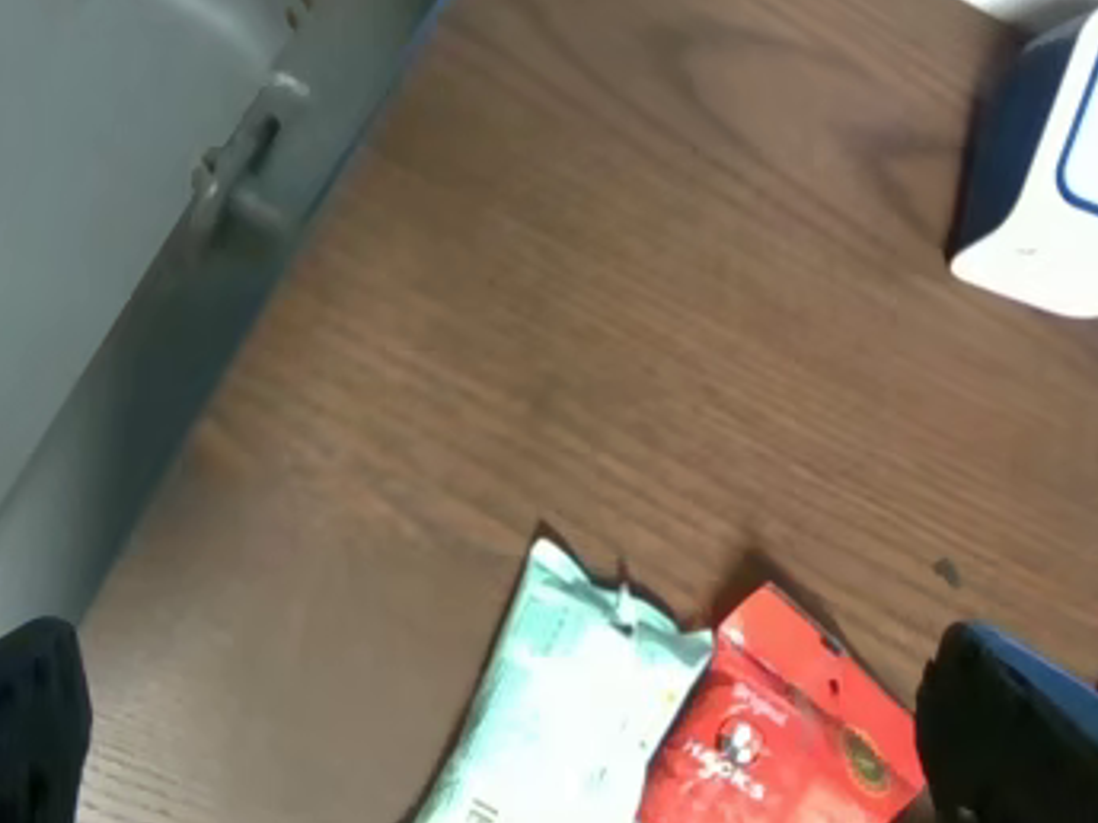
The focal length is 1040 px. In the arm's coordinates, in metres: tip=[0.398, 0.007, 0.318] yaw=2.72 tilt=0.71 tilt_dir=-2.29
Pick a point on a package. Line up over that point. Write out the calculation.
Package: pixel (528, 811)
Going straight down, the gripper lands at: (280, 569)
Error right in the image ≈ 0.093 m
Error up in the image ≈ -0.085 m
Image right, in the arm's axes = (cos(yaw), sin(yaw)) = (cos(2.72), sin(2.72)) = (-0.912, 0.409)
Image up, in the arm's axes = (-sin(yaw), cos(yaw)) = (-0.409, -0.912)
Move = error right × image right + error up × image up = 0.093 × (-0.912, 0.409) + (-0.085) × (-0.409, -0.912) = (-0.050, 0.116) m
Target = tip + move = (0.398, 0.007) + (-0.050, 0.116) = (0.348, 0.123) m
Distance to move = √((-0.050)² + 0.116²) = 0.126 m
Lined up already (within 0.02 m)? 0.126 ≥ 0.02, so no
